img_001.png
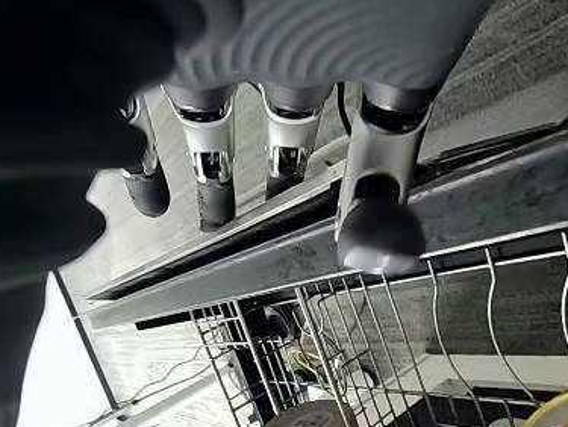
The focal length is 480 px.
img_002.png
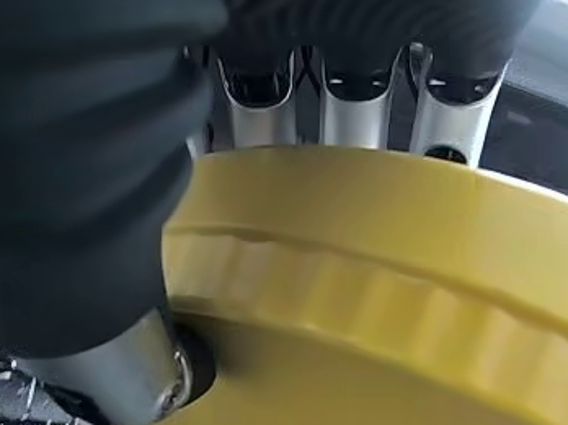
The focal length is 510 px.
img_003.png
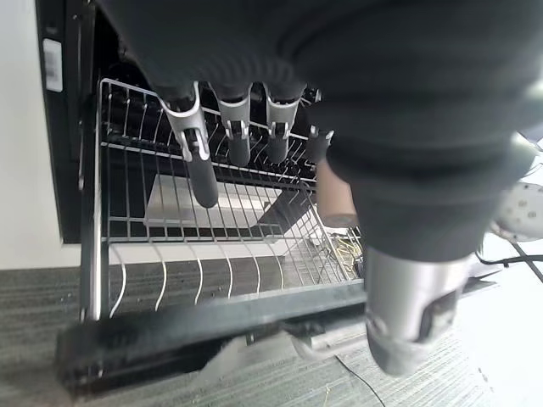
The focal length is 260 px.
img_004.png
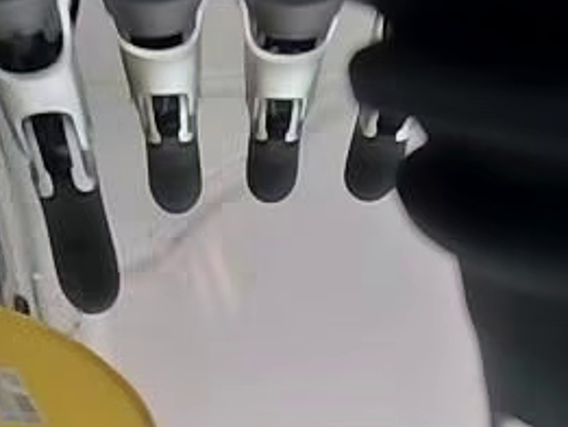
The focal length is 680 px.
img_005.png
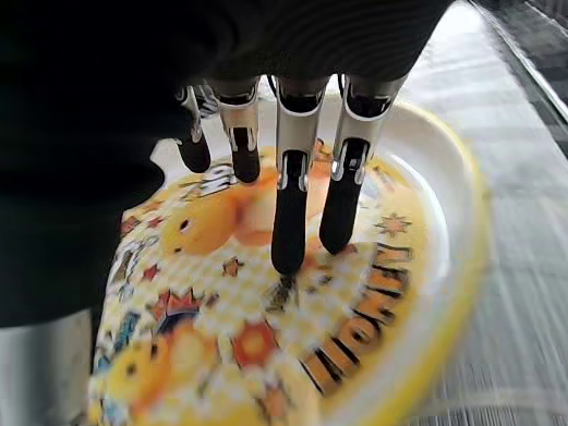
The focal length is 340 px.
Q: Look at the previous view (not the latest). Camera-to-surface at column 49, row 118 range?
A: Approximately 12 centimeters.
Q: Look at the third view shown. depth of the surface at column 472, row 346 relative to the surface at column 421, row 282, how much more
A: 116 centimeters more distance.
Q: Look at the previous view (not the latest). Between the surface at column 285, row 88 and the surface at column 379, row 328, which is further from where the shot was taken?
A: The surface at column 379, row 328 is further.
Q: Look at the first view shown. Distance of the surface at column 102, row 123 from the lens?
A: 6 centimeters from the camera.
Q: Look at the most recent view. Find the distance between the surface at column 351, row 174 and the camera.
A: It's about 12 centimeters away.
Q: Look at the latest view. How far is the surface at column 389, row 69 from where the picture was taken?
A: Looks like 9 centimeters.
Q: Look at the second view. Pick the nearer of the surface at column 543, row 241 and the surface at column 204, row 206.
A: The surface at column 543, row 241 sits closer.
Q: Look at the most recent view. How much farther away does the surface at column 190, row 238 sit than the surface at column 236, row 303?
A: Roughly 4 centimeters farther from the camera.
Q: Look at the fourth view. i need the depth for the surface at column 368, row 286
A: The camera is 76 centimeters from the surface at column 368, row 286.
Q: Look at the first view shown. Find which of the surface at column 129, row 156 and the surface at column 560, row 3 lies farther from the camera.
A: The surface at column 560, row 3 is the farther one.
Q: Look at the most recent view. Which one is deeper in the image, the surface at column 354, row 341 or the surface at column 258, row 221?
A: The surface at column 258, row 221, by depth.
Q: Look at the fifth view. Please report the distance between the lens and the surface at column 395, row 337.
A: The depth is 10 centimeters.
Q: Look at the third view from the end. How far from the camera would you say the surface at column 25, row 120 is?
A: 33 centimeters, roughly.
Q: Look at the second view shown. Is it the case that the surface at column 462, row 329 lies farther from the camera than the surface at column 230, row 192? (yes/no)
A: No
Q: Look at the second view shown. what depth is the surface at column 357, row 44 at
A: It's roughly 10 centimeters from the lens.
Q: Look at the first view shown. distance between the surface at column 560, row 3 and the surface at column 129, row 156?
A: About 75 centimeters apart.
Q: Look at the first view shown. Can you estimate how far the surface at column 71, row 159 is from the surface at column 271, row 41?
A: Straight line: 3 centimeters.
